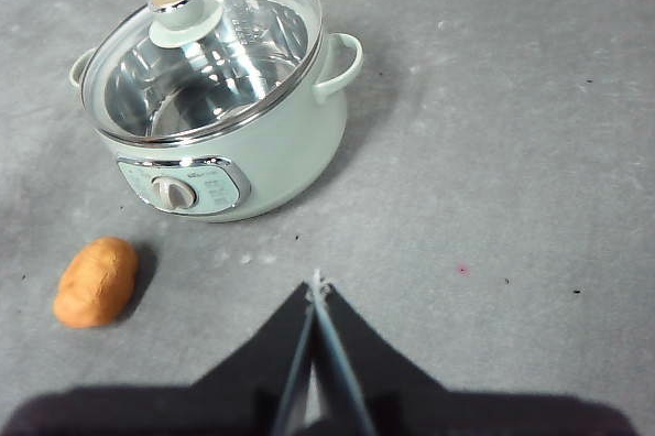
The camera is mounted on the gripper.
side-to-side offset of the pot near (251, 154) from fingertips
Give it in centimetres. 5.8cm left
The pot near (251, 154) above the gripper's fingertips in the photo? yes
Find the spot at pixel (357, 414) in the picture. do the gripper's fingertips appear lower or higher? higher
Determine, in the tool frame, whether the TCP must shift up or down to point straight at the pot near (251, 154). down
